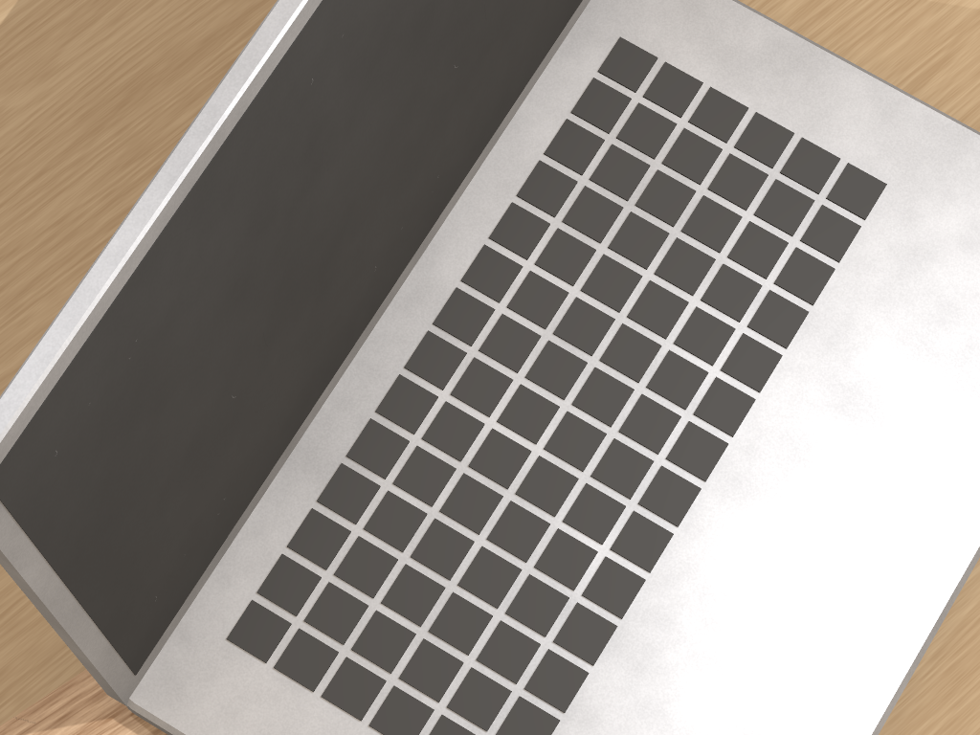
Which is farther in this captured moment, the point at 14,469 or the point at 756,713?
the point at 756,713

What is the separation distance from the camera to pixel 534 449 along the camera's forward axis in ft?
3.255

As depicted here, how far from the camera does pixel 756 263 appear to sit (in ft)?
3.325

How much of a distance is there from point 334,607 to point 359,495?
0.133 feet

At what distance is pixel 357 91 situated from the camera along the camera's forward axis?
888 mm

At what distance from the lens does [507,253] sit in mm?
1015

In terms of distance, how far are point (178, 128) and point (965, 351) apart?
295mm

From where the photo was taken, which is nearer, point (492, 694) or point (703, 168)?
point (492, 694)

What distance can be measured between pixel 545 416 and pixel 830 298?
111mm

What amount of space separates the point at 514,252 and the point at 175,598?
17.4 centimetres

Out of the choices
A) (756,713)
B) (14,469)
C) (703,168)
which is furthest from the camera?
(703,168)

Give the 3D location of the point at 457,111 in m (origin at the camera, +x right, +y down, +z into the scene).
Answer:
(-0.011, -0.087, 0.976)

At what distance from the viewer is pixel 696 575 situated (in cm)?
97.8

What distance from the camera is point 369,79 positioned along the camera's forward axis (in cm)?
89.2

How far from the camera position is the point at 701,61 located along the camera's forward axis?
1040mm

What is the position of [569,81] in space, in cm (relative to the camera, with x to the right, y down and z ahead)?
(2.9, -10.4, 103.7)

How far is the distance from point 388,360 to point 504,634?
0.350 feet

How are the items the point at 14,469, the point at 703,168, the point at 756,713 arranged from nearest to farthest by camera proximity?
1. the point at 14,469
2. the point at 756,713
3. the point at 703,168

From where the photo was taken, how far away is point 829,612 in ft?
3.196

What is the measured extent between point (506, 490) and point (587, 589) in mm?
45

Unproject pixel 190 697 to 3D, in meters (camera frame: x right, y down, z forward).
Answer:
(-0.101, 0.111, 0.963)

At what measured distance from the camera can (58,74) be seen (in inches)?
41.34
